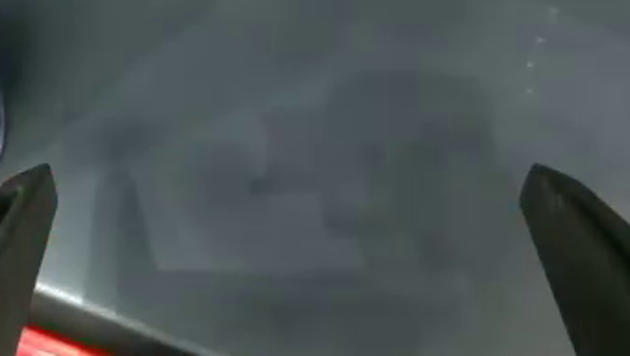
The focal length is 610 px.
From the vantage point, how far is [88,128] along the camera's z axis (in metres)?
0.167

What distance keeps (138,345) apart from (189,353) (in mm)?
14

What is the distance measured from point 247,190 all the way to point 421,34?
7.4cm

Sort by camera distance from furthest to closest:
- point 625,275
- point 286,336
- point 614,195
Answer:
point 614,195 > point 286,336 > point 625,275

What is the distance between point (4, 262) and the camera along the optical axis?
9.5 cm

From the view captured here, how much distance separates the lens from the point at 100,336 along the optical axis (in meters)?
0.154

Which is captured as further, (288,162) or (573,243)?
(288,162)

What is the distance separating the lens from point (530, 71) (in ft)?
0.658

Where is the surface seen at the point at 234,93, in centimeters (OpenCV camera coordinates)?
(-2.3, -2.4, 17.9)

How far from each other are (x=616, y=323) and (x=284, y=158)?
99 mm

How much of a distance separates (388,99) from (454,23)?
0.113 feet

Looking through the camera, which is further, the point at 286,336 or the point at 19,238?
the point at 286,336

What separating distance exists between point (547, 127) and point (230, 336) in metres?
0.115

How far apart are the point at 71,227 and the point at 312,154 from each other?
71mm

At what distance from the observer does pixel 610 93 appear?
204 mm

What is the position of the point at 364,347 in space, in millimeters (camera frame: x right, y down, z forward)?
(13, 46, 167)

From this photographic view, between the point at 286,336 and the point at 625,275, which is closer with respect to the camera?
the point at 625,275

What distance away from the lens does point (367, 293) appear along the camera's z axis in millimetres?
171

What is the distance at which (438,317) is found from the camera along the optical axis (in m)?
0.173

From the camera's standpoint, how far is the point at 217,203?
0.169 meters

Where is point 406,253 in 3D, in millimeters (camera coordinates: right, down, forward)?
(26, 22, 177)

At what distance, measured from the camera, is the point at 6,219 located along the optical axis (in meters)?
0.100

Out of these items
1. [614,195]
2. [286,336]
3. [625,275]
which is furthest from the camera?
[614,195]
